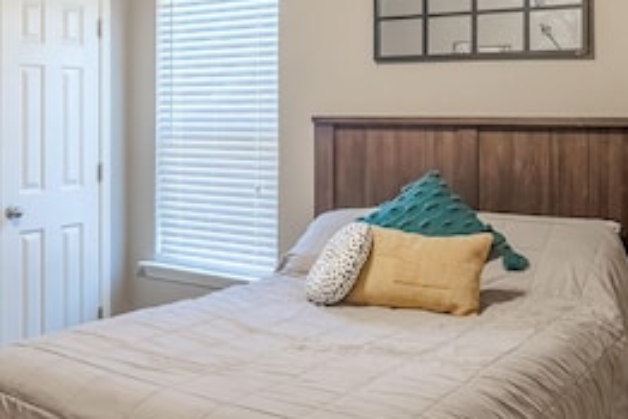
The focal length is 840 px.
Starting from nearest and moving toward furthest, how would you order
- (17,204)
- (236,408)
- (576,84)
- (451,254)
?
(236,408) → (451,254) → (576,84) → (17,204)

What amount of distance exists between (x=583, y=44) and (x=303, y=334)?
1.65 m

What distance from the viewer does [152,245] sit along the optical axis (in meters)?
4.65

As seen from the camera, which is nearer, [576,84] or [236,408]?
[236,408]

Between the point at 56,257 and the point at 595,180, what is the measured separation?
263 centimetres

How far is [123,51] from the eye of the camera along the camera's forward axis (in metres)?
4.57

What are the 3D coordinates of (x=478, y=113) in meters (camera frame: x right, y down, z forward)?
(0.69, -0.41, 3.54)

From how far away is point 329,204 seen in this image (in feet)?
12.7

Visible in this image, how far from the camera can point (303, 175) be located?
407 cm

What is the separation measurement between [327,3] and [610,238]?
5.55 ft

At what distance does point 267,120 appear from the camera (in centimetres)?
420

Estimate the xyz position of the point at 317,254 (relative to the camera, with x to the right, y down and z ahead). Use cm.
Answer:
(1, 17, 343)

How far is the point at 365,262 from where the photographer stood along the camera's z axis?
290cm

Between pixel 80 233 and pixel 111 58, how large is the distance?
0.95 meters

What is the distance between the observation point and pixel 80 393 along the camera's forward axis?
2.07 meters

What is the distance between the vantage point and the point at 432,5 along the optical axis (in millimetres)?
3585

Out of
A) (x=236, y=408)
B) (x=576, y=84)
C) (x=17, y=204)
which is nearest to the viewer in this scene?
(x=236, y=408)

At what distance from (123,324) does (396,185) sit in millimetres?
1522

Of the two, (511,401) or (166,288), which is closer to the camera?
(511,401)

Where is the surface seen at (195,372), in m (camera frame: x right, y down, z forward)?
(-0.30, 0.40, 2.15)

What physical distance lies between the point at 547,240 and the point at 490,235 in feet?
1.14

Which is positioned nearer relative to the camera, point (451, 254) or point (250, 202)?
point (451, 254)

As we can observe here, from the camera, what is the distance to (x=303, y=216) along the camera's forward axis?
409cm
